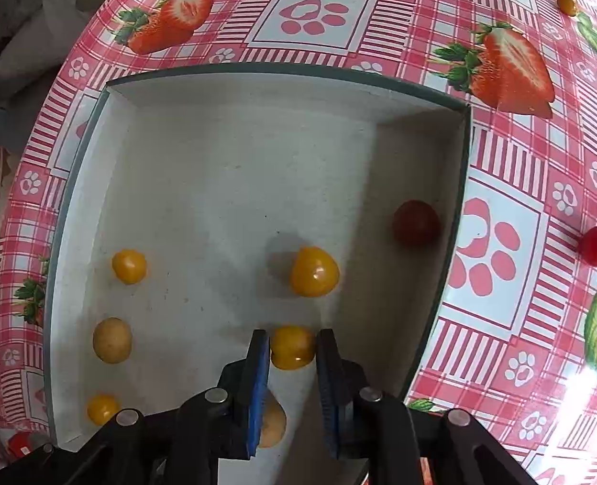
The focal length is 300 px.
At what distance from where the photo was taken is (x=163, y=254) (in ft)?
0.502

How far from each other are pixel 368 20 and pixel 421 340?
0.185m

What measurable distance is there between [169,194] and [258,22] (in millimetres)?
137

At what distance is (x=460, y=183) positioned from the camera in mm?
92

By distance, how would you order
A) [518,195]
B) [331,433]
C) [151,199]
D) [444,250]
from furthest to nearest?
1. [151,199]
2. [518,195]
3. [444,250]
4. [331,433]

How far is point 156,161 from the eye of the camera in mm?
163

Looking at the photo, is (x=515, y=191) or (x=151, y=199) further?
(x=151, y=199)

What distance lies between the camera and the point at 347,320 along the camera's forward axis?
0.417ft

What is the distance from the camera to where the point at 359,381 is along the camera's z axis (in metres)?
0.080

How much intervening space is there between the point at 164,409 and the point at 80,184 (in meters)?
0.152

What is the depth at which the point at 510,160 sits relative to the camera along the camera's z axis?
11.9cm

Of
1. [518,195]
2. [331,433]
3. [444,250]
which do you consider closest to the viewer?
[331,433]

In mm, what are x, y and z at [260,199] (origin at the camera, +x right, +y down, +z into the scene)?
(-19, -21, 143)

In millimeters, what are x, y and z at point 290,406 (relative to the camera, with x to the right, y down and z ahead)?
(-4, 80, 128)

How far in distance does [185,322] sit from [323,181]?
0.332 ft

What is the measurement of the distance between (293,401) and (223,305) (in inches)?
2.34

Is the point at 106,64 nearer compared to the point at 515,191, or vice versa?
the point at 515,191

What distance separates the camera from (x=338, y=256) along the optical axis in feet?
0.431

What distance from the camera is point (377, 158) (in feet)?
0.435

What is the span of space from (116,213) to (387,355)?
0.182m

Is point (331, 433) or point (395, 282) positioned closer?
point (331, 433)

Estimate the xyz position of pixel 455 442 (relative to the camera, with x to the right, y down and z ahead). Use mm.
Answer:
(37, 45, 49)

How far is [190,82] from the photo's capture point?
0.448ft
